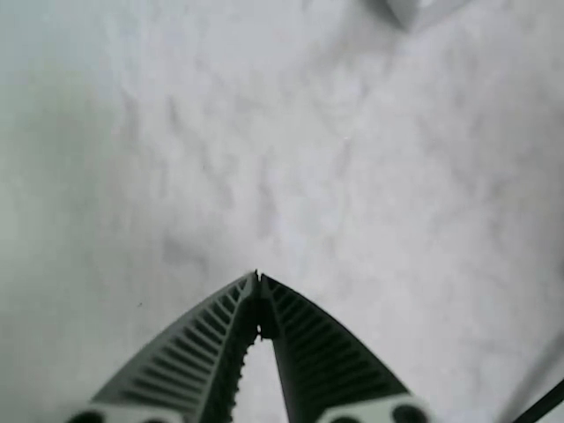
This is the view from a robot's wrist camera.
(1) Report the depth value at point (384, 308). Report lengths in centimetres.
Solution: 14.4
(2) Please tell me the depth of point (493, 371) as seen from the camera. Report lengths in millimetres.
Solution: 140
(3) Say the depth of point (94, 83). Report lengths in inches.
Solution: 6.3
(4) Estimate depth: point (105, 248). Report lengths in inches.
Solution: 6.2
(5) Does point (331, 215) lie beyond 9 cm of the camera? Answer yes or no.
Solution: Yes.
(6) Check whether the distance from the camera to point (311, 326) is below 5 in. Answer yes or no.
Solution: Yes.
